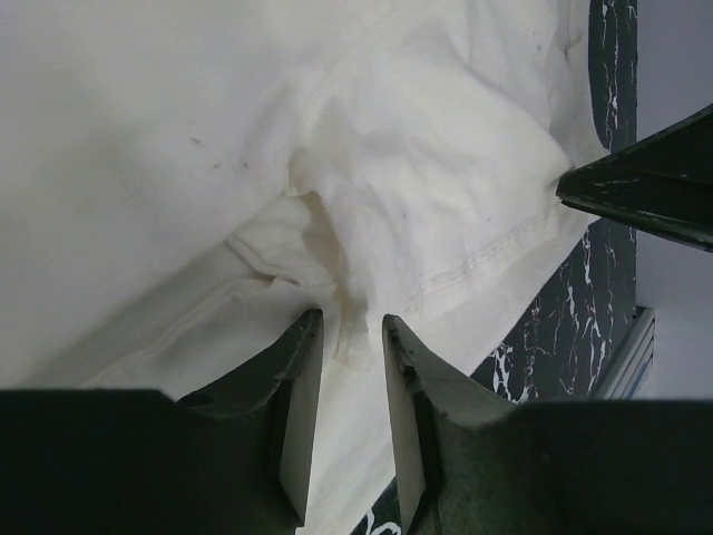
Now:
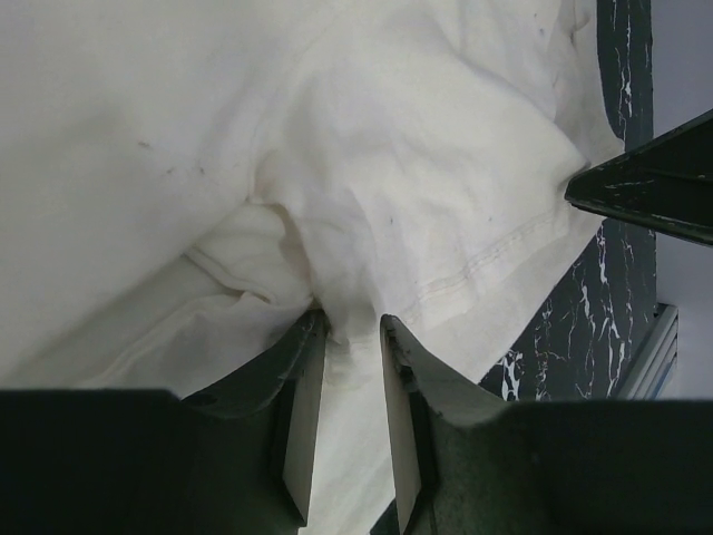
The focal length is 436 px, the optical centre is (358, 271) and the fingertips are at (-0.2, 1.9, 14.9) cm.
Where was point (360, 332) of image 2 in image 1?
[373, 318]
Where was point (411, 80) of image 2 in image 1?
[425, 90]
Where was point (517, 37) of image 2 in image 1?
[518, 52]
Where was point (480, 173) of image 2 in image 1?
[482, 177]
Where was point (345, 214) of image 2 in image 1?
[365, 207]
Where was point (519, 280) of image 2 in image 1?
[512, 277]
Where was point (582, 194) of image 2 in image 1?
[572, 191]
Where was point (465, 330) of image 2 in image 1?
[462, 322]
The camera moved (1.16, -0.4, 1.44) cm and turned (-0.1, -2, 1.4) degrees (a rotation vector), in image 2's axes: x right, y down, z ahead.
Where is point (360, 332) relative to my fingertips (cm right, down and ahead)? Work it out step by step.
Same point in image 1: (373, 318)
Lens distortion: small
Corrected for the turn = (373, 318) rotated by (0.1, 2, -1.4) degrees = (389, 317)
Parallax in x = 389 - 360 = 29 px
Pixels from centre = 389 - 358 = 31 px
Depth = (focal length · move right - pixels from centre · move ahead) / parallax = (436 · 1.16 - 31 · 1.44) / 29 = (505.76 - 44.64) / 29 = 461.12 / 29 = 15.9 cm
Right of the camera = (x - centre x) · depth / focal length = (360 - 358) · 15.9 / 436 = 0.1 cm
Down from the camera = (y - centre y) · depth / focal length = (332 - 271) · 15.9 / 436 = 2.2 cm
From the fingertips = (right, down, depth) - fingertips = (0.1, 2.2, 15.9) - (-0.2, 1.9, 14.9) = (0.3, 0.3, 1.0) cm
Would the fingertips close on that exact spot? yes
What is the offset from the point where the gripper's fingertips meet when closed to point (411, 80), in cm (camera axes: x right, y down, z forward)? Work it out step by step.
Same point in image 1: (425, 90)
Lens distortion: small
Corrected for the turn = (425, 90) rotated by (0.1, 2, -1.4) degrees = (436, 86)
Parallax in x = 436 - 411 = 25 px
Pixels from centre = 436 - 358 = 78 px
Depth = (focal length · move right - pixels from centre · move ahead) / parallax = (436 · 1.16 - 78 · 1.44) / 25 = (505.76 - 112.32) / 25 = 393.44 / 25 = 15.7 cm
Right of the camera = (x - centre x) · depth / focal length = (411 - 358) · 15.7 / 436 = 1.9 cm
Down from the camera = (y - centre y) · depth / focal length = (80 - 271) · 15.7 / 436 = -6.9 cm
From the fingertips = (right, down, depth) - fingertips = (1.9, -6.9, 15.7) - (-0.2, 1.9, 14.9) = (2.1, -8.8, 0.8) cm
Would the fingertips close on that exact spot? no
